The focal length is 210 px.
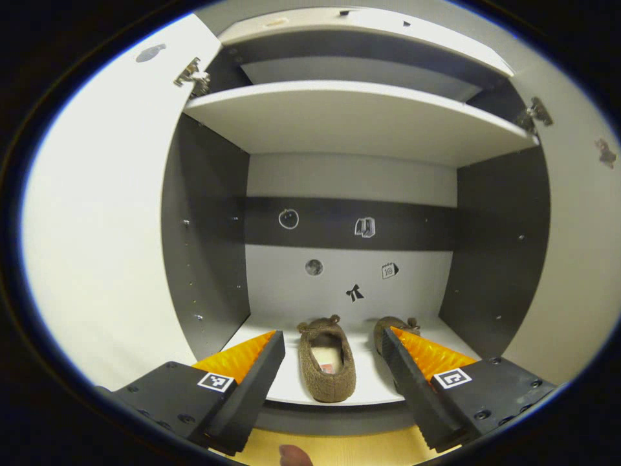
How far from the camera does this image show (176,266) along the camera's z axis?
0.22 meters

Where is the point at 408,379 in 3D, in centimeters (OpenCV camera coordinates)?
(4.9, 8.8, 7.3)

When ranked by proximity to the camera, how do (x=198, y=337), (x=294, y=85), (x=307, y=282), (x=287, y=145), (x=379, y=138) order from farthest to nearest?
(x=307, y=282), (x=287, y=145), (x=379, y=138), (x=198, y=337), (x=294, y=85)

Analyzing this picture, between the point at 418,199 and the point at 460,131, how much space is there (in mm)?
207

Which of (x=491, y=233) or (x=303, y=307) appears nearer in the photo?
(x=491, y=233)

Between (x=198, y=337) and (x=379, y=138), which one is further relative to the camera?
(x=379, y=138)

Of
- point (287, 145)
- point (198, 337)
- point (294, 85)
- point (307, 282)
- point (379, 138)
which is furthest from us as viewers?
point (307, 282)

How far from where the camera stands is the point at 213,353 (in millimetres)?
276

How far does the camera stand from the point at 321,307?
1.417 feet

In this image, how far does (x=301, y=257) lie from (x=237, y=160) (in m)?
0.26

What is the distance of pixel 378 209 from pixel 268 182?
0.781ft

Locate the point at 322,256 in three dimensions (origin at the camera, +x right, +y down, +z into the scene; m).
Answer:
(0.024, 0.055, 0.420)

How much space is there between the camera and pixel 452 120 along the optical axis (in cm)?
18.4

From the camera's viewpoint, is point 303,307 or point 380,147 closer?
point 380,147

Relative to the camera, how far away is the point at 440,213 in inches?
15.49

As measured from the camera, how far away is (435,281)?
0.41 meters

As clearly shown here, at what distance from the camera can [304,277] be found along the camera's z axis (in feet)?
1.40

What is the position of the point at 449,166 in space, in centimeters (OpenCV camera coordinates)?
(31.7, -17.7, 37.5)

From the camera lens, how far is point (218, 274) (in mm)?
328

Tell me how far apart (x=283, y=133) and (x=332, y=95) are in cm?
14.1

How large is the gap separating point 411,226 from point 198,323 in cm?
44.6

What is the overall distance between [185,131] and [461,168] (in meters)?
0.53

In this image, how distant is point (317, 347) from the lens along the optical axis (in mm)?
304
